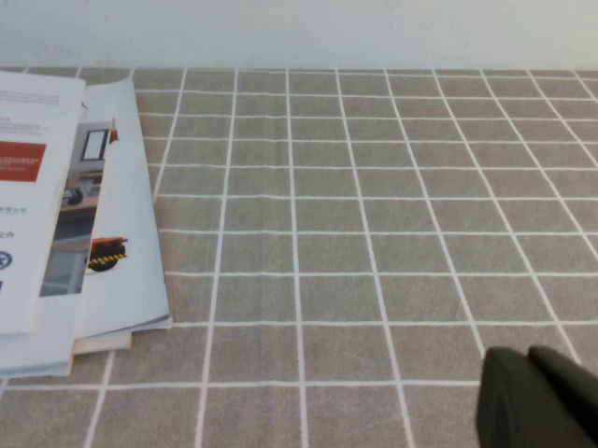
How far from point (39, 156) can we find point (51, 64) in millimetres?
205

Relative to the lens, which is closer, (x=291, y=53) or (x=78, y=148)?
(x=78, y=148)

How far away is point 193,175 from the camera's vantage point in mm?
411

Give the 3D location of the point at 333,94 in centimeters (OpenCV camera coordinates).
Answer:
(3.3, -13.1, 52.0)

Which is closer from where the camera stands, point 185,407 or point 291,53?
point 185,407

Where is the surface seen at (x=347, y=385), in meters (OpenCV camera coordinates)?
(0.025, 0.076, 0.288)

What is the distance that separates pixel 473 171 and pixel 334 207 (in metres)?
0.124

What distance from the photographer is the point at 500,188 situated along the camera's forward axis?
0.427m

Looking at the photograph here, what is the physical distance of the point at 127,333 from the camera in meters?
0.295

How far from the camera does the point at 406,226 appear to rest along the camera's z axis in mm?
387

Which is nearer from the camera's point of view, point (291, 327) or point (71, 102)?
point (291, 327)

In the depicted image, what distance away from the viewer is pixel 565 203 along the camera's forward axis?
419 mm

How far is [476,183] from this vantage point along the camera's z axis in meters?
0.430

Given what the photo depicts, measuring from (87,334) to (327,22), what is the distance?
14.61 inches

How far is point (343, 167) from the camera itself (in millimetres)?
434

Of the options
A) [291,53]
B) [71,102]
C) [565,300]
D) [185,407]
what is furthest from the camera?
[291,53]

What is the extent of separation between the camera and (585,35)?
0.557 meters

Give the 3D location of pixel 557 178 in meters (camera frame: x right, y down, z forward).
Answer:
(0.201, -0.045, 0.442)

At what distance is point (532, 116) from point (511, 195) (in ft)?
0.436

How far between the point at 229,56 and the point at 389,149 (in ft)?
0.634

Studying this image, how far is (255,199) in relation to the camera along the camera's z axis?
39.6cm

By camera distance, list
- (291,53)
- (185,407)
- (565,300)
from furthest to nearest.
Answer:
1. (291,53)
2. (565,300)
3. (185,407)

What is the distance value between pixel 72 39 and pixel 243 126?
0.192m
